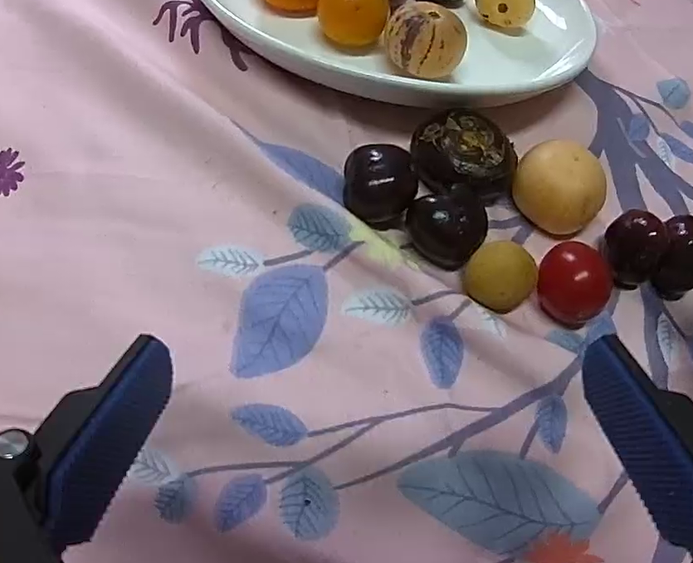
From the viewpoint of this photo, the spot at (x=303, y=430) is 15.7 cm away.
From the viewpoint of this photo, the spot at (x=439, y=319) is 17.8 cm away.
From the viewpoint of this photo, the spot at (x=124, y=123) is 21.2 cm away.
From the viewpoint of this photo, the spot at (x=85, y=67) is 22.6 cm away.
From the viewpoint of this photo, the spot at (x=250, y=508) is 14.2 cm away.
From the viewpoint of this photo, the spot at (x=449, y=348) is 17.7 cm away.
